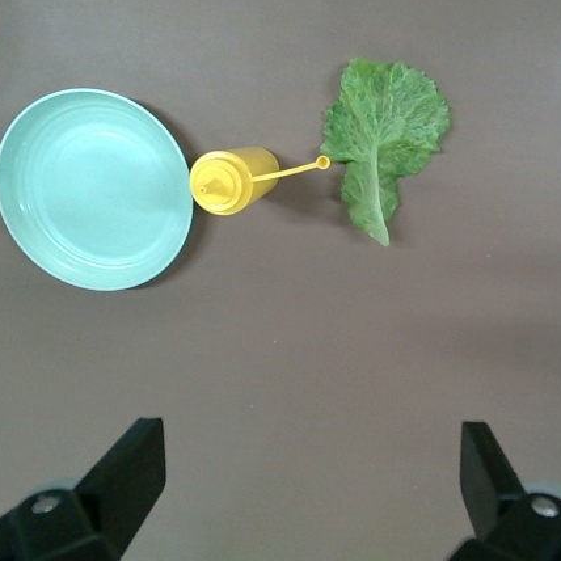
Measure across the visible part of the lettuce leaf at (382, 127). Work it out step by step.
Real span ≈ 14.0 cm
Opposite edges: (343, 200), (413, 70)
Span in the image = √((413 − 343)² + (200 − 70)²) = 148 px
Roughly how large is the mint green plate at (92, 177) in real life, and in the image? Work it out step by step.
Real span ≈ 19.9 cm
Opposite edges: (19, 115), (168, 264)
Span in the image = √((168 − 19)² + (264 − 115)²) = 211 px
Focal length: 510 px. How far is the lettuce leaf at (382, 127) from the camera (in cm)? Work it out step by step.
Depth = focal length × real span / span in the image = 510 × 14.0 / 148 = 48.2 cm
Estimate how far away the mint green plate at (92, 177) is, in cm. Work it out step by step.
Depth = focal length × real span / span in the image = 510 × 19.9 / 211 = 48.1 cm
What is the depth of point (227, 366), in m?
0.56
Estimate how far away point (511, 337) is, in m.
0.54
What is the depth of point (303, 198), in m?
0.52
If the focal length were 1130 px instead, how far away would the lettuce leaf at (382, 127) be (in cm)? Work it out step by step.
Depth = focal length × real span / span in the image = 1130 × 14.0 / 148 = 106.9 cm
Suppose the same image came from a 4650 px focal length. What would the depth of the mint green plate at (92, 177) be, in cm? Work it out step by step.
Depth = focal length × real span / span in the image = 4650 × 19.9 / 211 = 438.6 cm
